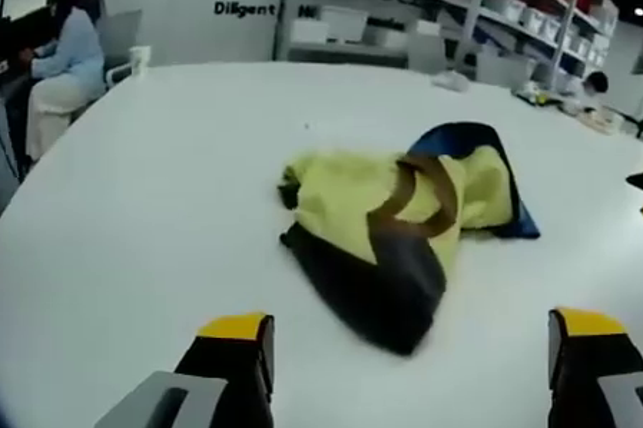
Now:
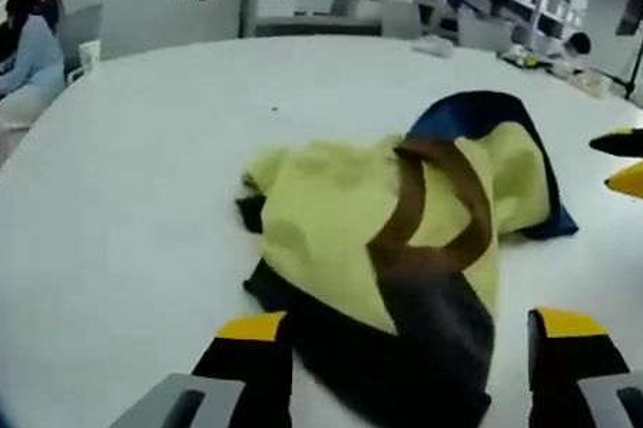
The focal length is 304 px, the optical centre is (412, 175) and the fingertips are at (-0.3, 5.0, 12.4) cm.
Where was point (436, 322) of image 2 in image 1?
[403, 261]
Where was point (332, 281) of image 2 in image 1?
[341, 232]
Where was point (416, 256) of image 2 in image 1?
[397, 224]
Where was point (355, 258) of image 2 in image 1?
[357, 220]
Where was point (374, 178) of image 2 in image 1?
[377, 179]
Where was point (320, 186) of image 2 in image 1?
[339, 180]
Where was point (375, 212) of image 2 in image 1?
[375, 198]
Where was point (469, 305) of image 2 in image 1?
[428, 259]
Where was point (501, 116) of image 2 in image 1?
[480, 141]
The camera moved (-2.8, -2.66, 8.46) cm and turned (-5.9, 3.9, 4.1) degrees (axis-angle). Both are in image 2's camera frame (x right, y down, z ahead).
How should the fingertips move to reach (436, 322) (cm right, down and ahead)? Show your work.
In image 1: (403, 261)
Lens distortion: too large to triangulate
Depth ≈ 12.3 cm
Right of the camera ≈ 1.1 cm
Down from the camera ≈ 6.5 cm
From the fingertips = (right, down, depth) - fingertips = (1.1, 6.5, 12.3) - (-0.3, 5.0, 12.4) = (1.4, 1.5, -0.1) cm
Between the fingers? maybe
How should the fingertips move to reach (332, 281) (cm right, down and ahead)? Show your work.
In image 1: (341, 232)
Lens distortion: small
With the camera's turn undone = (341, 232) rotated by (5.9, -3.9, -4.1) degrees = (323, 206)
Disparity in y = 206 - 281 = -75 px
Pixels from centre = 206 - 175 = 31 px
Depth = (focal length · move down - pixels from centre · move ahead) / disparity = (304 · (-2.66) - 31 · 8.46) / (-75) = (-808.64 - 262.26) / (-75) = -1070.9 / (-75) = 14.3 cm
Right of the camera ≈ -4.0 cm
Down from the camera ≈ 5.3 cm
From the fingertips = (right, down, depth) - fingertips = (-4.0, 5.3, 14.3) - (-0.3, 5.0, 12.4) = (-3.7, 0.3, 1.9) cm
Between the fingers? no
